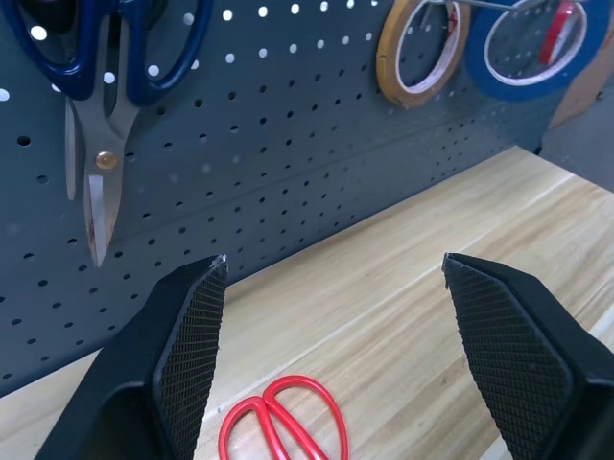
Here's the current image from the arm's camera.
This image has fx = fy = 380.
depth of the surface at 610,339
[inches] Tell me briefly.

Along the camera's viewing axis, the surface at 610,339 is 13.7 inches out.

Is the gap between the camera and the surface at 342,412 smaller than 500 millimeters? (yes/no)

Yes.

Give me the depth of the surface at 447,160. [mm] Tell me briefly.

From the lens, the surface at 447,160 is about 477 millimeters away.

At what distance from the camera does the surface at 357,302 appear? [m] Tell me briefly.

The distance between the lens and the surface at 357,302 is 0.352 meters.

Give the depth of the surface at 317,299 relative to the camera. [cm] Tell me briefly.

The surface at 317,299 has a depth from the camera of 35.1 centimeters.

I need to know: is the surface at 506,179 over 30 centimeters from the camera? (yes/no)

Yes.

